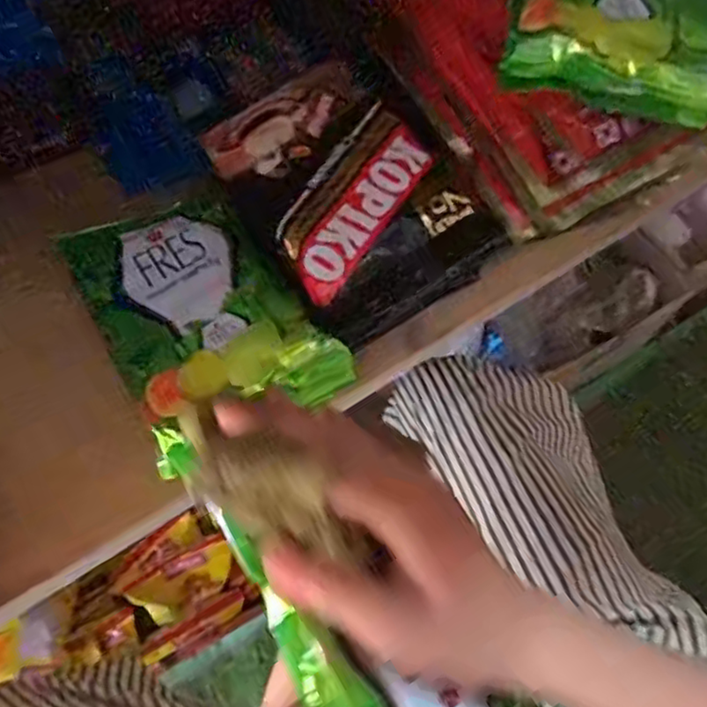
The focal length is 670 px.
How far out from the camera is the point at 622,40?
15.72 inches

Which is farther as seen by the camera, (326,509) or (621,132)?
(621,132)

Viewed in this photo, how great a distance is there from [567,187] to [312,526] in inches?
12.76

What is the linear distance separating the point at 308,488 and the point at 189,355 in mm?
227

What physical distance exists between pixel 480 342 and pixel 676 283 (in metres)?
0.286

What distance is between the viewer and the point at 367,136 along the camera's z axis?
1.554ft

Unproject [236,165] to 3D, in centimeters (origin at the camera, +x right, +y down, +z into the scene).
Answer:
(-8.5, -13.7, 48.3)

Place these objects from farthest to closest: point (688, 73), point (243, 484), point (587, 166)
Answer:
point (587, 166) → point (688, 73) → point (243, 484)

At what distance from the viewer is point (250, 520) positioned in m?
0.248

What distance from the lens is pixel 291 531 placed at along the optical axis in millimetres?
249

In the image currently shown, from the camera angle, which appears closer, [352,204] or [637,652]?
[637,652]

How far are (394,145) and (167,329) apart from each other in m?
0.205

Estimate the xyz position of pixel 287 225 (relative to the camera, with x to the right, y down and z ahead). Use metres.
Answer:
(-0.046, -0.089, 0.462)

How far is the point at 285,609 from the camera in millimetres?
250

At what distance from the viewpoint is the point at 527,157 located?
1.515 ft

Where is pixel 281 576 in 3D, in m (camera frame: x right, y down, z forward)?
(-0.027, 0.082, 0.248)

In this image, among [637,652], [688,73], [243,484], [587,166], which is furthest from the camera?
[587,166]

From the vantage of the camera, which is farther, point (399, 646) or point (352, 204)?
point (352, 204)

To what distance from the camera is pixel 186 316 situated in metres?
0.463

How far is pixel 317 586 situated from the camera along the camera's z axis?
0.248 metres

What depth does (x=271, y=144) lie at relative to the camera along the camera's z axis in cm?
48.1

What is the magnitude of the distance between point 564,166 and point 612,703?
1.079 ft

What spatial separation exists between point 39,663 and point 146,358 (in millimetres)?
388
